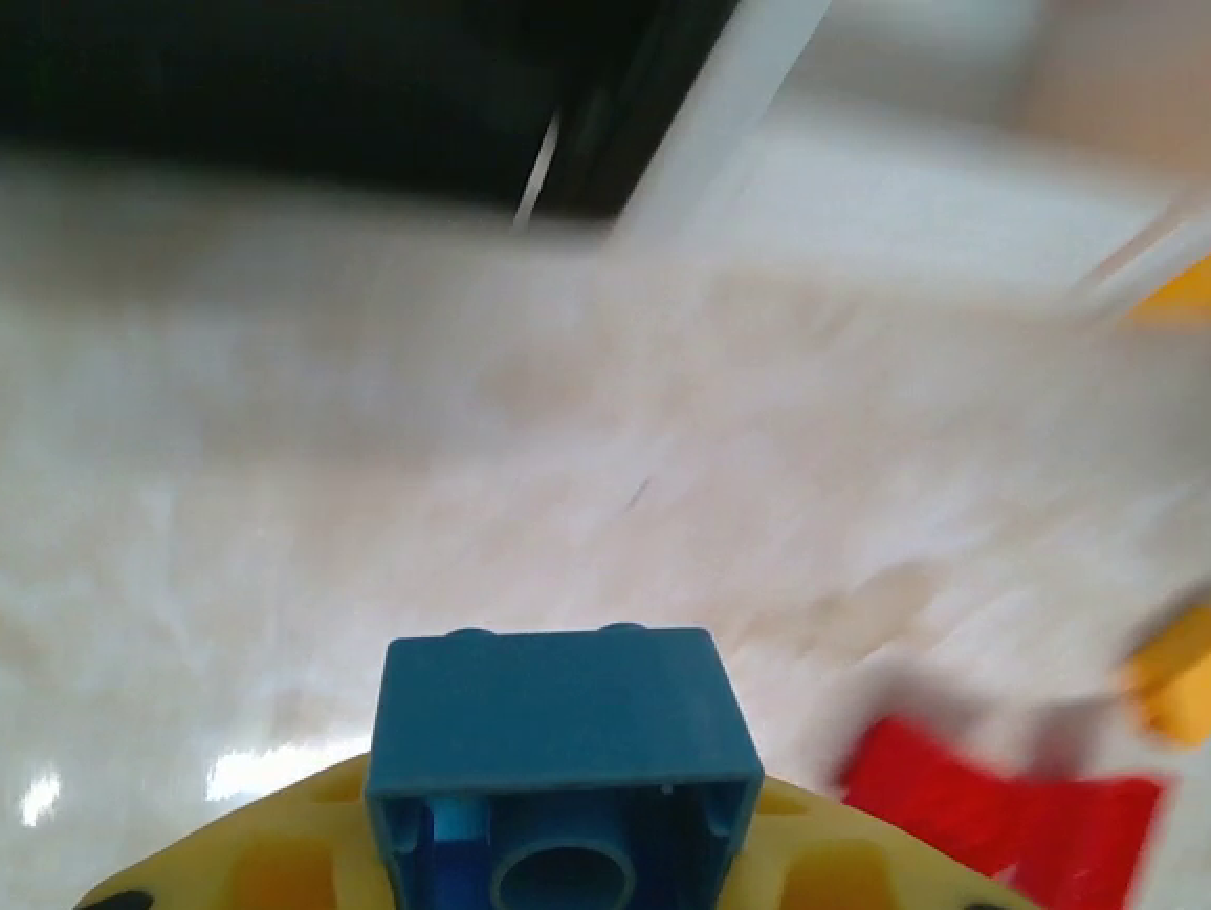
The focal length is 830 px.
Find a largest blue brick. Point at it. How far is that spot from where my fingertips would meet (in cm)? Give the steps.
Where the fingertips would meet: at (556, 811), depth: about 9.4 cm
Largest blue brick: at (575, 774), depth: about 6.5 cm
Forward = object depth - fingertip depth = 6.5 - 9.4 = -2.9 cm
Right of the fingertips: about 0.1 cm
Down from the fingertips: about -1.3 cm
Distance = sqrt(forward^2 + right^2 + down^2) = sqrt((-2.9)^2 + 0.1^2 + (-1.3)^2) = 3.2 cm
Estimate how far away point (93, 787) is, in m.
0.16
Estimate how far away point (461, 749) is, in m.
0.07
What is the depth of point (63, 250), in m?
0.14
